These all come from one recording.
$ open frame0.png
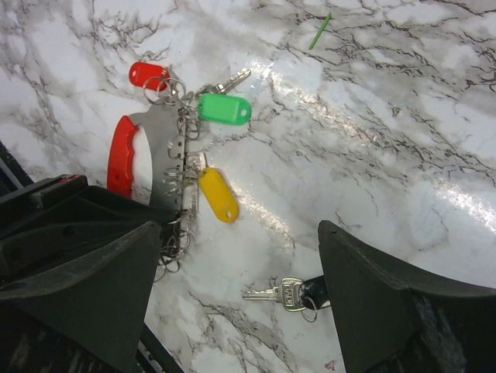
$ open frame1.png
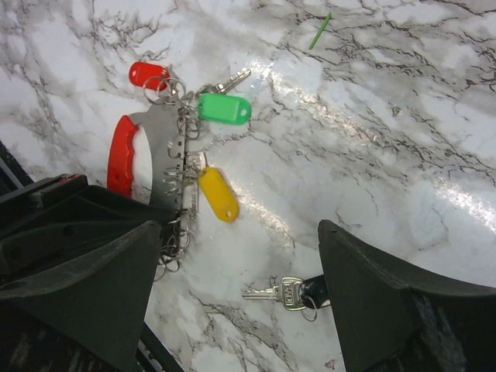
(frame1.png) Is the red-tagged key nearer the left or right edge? left
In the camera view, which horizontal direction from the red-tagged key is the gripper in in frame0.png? right
